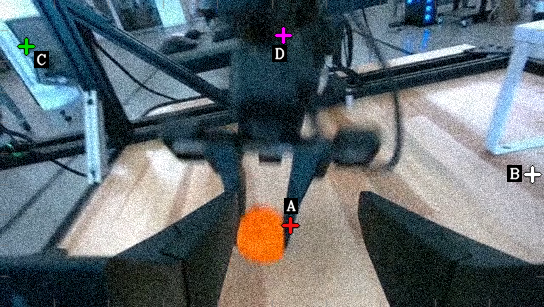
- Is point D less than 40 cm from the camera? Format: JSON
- {"answer": true}
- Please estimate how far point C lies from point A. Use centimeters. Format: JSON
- {"answer_cm": 387.0}
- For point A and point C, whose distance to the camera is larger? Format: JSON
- {"answer": "point C"}
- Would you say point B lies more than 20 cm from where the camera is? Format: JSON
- {"answer": true}
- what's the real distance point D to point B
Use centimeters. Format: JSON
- {"answer_cm": 29.1}
